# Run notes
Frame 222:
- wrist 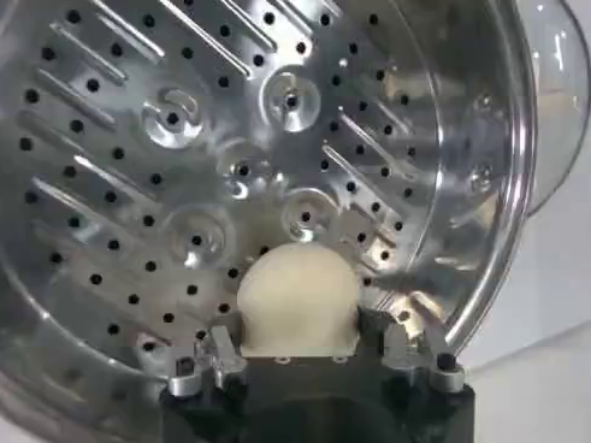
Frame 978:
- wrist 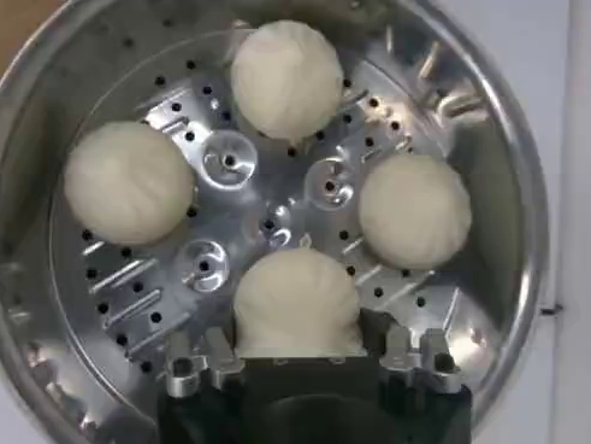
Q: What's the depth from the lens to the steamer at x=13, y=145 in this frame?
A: approx. 19.4 centimetres
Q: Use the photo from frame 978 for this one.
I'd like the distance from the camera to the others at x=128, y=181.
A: approx. 21.4 centimetres
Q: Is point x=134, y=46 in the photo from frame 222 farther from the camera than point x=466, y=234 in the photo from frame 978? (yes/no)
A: no
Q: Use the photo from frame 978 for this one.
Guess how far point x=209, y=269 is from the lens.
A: approx. 25.3 centimetres
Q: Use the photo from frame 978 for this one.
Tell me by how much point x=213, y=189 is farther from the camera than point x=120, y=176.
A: approx. 4.9 centimetres
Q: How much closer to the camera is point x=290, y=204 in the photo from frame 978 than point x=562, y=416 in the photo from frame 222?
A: 16.7 centimetres
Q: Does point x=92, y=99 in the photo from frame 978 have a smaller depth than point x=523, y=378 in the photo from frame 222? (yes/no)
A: yes
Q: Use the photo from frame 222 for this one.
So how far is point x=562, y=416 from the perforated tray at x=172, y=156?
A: approx. 49.0 centimetres
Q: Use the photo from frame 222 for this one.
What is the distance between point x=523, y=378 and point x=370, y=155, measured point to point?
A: approx. 41.2 centimetres
